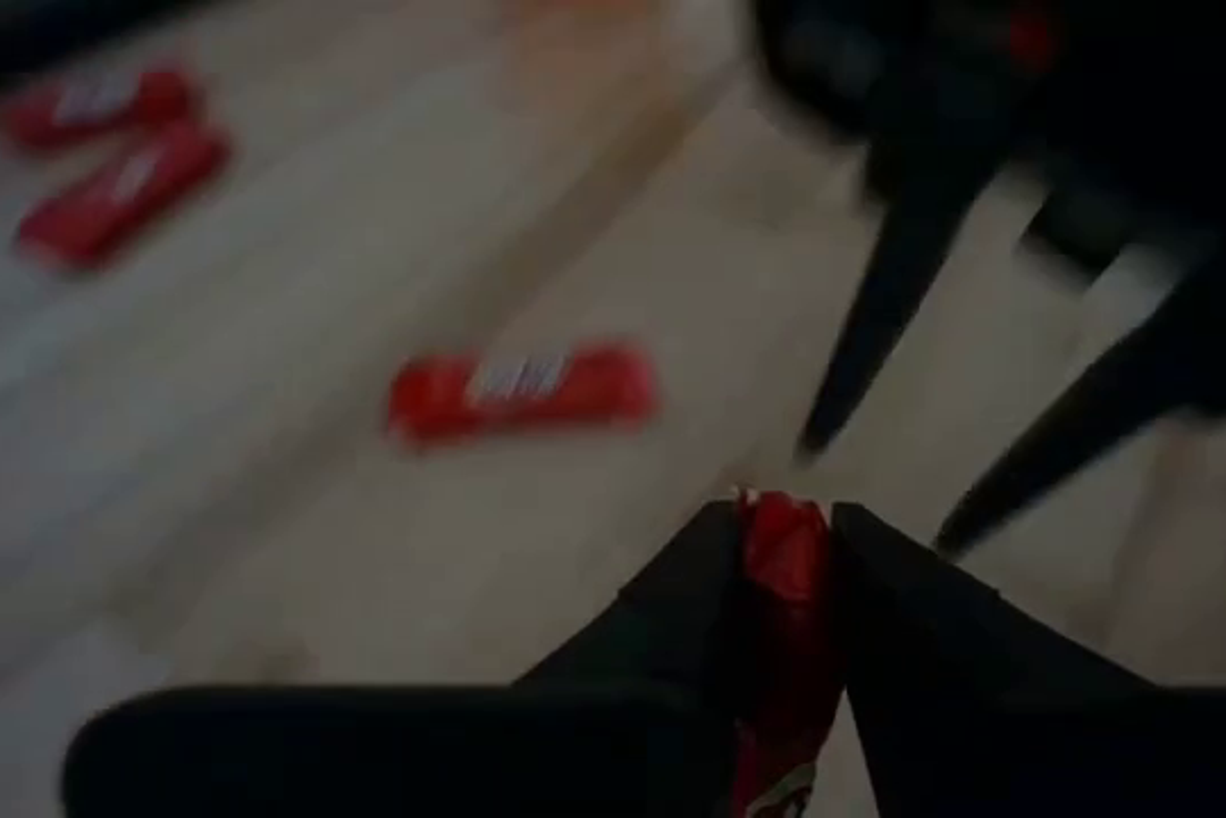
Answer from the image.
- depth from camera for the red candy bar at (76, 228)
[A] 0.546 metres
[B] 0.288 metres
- B
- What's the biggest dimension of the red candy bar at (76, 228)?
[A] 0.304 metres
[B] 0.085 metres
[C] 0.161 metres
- B
